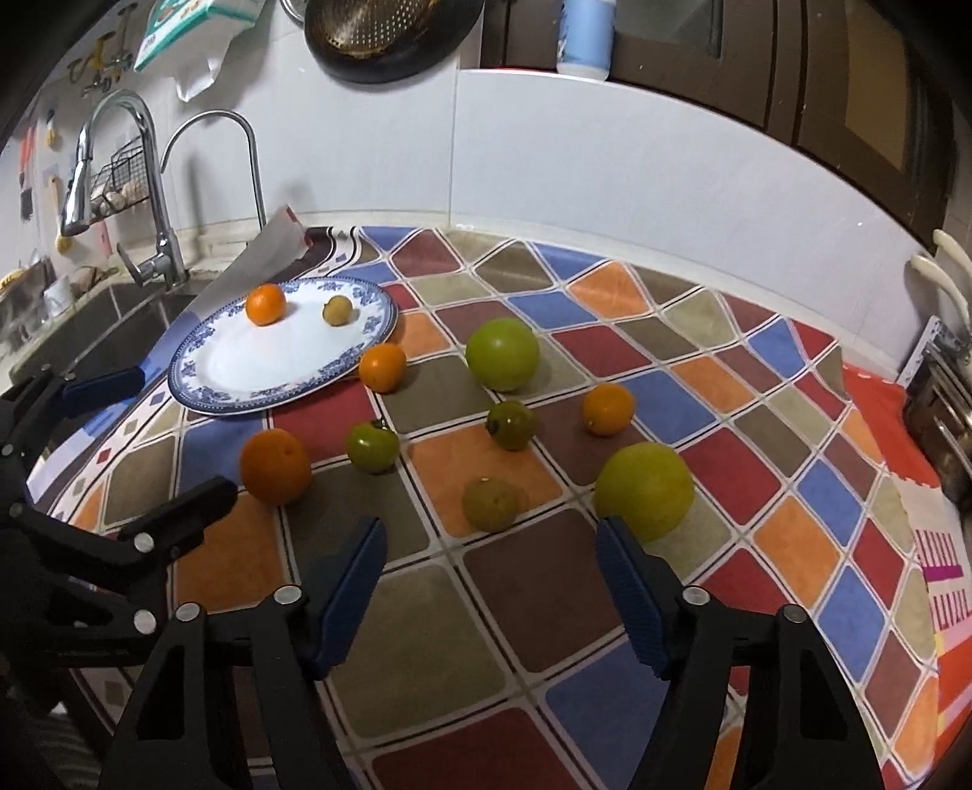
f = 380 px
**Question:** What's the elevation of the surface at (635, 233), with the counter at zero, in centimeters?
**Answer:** Approx. 7cm

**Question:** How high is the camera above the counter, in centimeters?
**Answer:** Approx. 17cm

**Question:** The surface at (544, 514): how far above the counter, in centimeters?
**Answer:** Approx. 0cm

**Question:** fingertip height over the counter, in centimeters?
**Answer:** Approx. 5cm

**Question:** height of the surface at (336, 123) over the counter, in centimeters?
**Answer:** Approx. 19cm

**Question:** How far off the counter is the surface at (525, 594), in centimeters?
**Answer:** Approx. 0cm

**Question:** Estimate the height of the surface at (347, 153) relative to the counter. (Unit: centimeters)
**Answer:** Approx. 14cm

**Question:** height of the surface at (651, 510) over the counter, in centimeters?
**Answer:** Approx. 3cm

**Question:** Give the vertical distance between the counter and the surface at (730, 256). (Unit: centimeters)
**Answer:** Approx. 8cm

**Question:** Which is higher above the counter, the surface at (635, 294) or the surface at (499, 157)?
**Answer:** The surface at (499, 157)

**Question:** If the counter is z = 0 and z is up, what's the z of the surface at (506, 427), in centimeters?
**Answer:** Approx. 2cm

